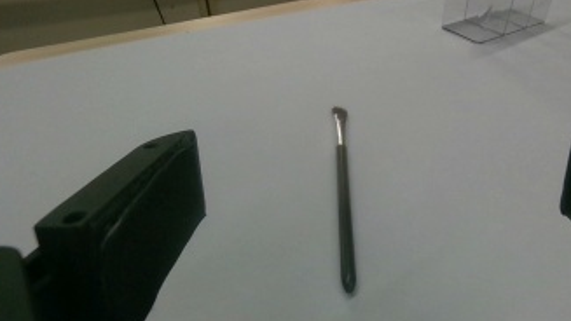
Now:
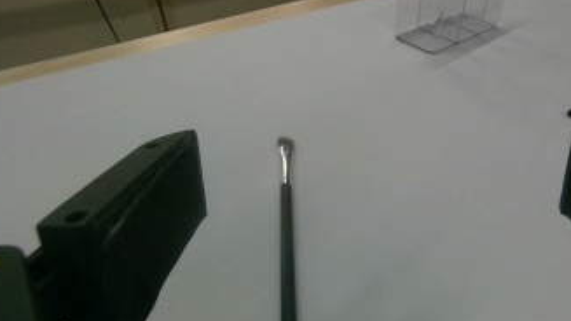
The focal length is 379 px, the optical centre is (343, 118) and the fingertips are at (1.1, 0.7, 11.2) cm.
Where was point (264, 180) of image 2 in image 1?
[316, 145]
